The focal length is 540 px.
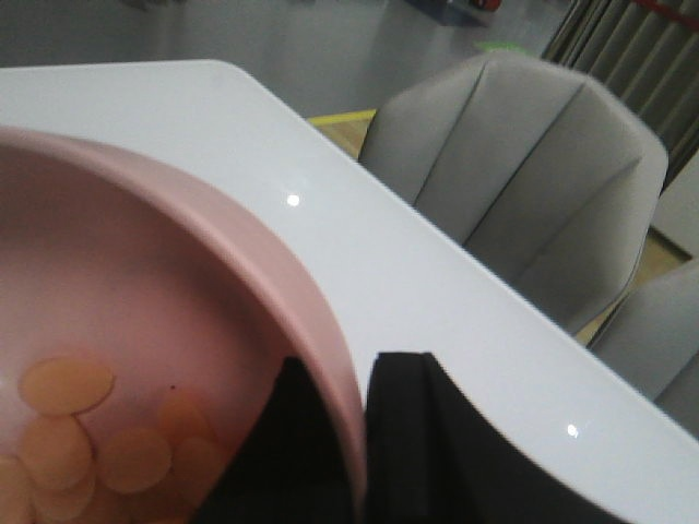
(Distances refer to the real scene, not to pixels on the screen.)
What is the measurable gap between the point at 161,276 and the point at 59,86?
630 millimetres

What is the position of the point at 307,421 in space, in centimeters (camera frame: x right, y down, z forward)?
(-0.7, 3.1, 9.6)

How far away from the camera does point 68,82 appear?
0.677 m

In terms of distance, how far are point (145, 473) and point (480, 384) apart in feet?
1.375

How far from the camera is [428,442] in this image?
92mm

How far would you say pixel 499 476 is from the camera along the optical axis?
7.2 cm

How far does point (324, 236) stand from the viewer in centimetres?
61.7

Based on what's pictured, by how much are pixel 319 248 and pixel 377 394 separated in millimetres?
493

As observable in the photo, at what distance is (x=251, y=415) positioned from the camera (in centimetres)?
15.1

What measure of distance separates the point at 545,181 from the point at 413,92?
0.267 meters

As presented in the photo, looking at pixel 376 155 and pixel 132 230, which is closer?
pixel 132 230

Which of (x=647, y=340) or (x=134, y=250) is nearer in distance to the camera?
(x=134, y=250)

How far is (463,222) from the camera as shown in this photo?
0.986m

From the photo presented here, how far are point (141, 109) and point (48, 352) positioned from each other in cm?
59.6

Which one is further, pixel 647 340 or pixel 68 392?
pixel 647 340

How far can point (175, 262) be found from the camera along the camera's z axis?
14.3cm

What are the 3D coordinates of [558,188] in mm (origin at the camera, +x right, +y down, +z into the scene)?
(343, -99, 874)

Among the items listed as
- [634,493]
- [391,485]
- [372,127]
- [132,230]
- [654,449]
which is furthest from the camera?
[372,127]

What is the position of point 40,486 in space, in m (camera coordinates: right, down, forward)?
(-0.082, 0.064, 0.146)

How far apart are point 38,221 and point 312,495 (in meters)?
0.101

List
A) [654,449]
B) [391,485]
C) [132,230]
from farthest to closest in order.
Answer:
1. [654,449]
2. [132,230]
3. [391,485]

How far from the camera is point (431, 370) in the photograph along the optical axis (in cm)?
10.8

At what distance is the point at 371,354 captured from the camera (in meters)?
0.502
